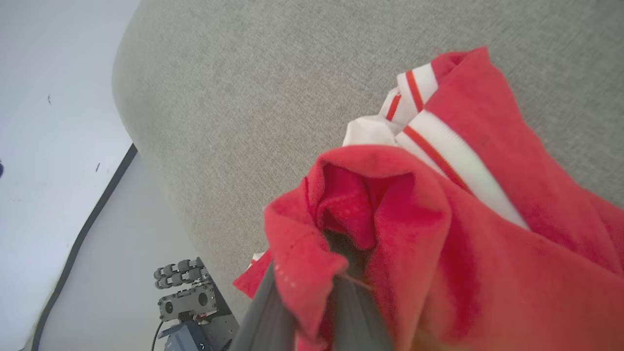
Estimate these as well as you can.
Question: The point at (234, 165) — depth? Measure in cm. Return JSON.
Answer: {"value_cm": 19.7}

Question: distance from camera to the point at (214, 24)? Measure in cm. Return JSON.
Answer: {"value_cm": 23.0}

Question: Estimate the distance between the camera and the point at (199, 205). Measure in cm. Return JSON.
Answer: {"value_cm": 22.0}

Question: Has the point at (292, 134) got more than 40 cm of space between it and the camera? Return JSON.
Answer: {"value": false}

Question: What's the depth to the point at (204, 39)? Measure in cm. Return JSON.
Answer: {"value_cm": 23.3}

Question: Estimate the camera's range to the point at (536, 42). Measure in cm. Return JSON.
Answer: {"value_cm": 11.6}

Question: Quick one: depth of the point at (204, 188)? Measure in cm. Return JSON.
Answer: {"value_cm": 21.7}

